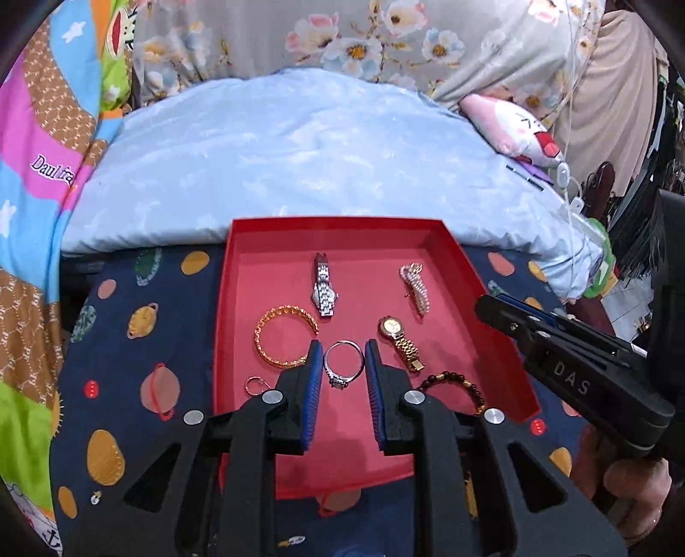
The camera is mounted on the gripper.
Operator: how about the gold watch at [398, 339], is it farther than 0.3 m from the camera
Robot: No
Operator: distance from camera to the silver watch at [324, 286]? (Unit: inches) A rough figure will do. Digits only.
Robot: 10
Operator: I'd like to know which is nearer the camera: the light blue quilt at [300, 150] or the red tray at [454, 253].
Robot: red tray
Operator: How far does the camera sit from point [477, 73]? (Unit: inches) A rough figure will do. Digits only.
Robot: 27
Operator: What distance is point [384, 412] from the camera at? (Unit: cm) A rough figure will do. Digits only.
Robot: 7
